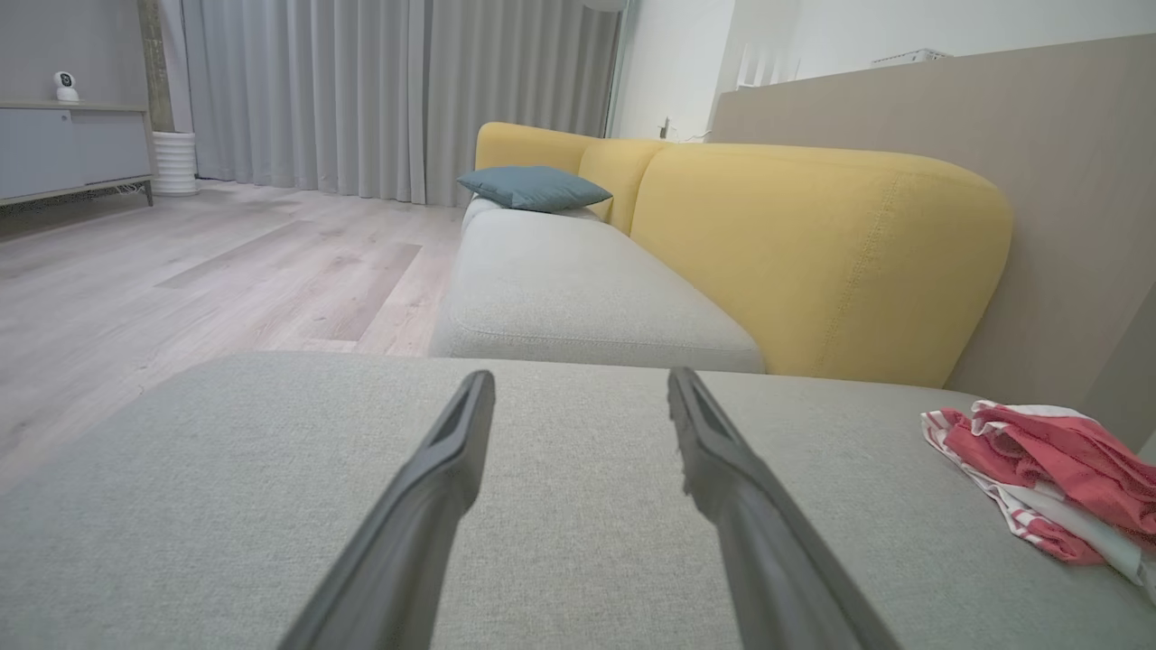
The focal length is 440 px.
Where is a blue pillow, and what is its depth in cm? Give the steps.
Location: (524, 188)
Edge pixels: (469, 189), (603, 189)
Size in pixels = 603 - 469 = 134 px
Real size ≈ 56.0 cm
Depth = focal length × real size / size in pixels = 440 × 56.0 / 134 = 183.9 cm
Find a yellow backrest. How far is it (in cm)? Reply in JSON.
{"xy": [841, 245], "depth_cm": 68.0}
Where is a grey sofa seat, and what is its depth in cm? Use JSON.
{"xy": [564, 296], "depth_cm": 76.1}
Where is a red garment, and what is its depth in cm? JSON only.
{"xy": [1030, 448], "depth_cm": 34.1}
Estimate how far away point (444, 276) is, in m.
1.946
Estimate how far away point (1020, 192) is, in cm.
70.2
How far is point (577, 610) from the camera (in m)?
0.233
